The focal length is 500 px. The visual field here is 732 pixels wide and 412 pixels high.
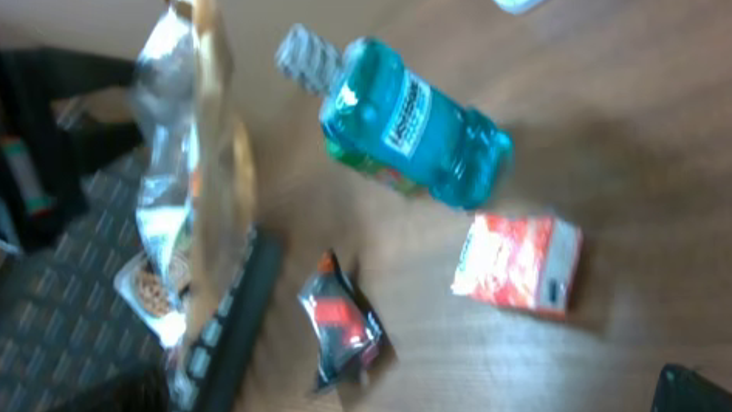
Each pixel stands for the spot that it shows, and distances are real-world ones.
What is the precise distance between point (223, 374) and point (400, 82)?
0.436 metres

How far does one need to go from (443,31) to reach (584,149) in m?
0.292

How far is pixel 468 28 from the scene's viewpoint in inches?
19.87

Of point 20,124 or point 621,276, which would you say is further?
point 621,276

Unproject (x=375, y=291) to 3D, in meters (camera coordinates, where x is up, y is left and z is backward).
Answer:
(-0.076, -0.009, -0.446)

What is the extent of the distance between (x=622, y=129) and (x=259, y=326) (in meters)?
0.485

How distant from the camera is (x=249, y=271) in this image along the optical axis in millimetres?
646

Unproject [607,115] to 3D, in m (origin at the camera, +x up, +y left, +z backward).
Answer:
(0.058, -0.153, -0.305)

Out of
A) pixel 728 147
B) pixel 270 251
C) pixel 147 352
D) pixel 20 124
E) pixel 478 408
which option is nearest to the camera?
pixel 20 124

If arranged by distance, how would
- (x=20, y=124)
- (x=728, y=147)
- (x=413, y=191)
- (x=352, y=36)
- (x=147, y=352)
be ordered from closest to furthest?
(x=20, y=124), (x=728, y=147), (x=413, y=191), (x=147, y=352), (x=352, y=36)

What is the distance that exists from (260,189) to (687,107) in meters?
0.711

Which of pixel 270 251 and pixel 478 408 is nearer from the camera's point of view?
pixel 478 408

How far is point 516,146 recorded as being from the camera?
366 millimetres

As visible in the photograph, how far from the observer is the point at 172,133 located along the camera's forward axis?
210 mm

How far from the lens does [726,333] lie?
20.1 centimetres

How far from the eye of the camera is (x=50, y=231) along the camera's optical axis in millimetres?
211

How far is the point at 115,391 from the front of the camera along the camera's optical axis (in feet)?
0.272

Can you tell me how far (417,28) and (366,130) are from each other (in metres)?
0.339

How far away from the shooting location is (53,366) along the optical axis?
50.8cm

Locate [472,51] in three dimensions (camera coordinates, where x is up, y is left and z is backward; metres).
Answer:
(0.149, -0.104, -0.476)

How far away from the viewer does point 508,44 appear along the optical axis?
0.430 m

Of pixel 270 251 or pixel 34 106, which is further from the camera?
pixel 270 251

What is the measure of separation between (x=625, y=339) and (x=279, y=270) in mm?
479
